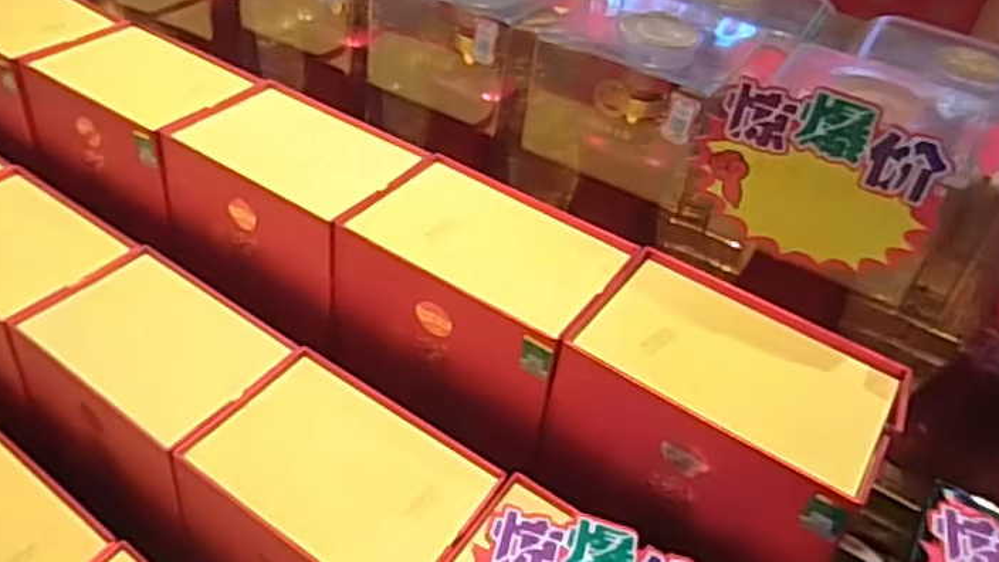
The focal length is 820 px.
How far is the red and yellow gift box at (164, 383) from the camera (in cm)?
63.0
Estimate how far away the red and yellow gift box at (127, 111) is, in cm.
74.9
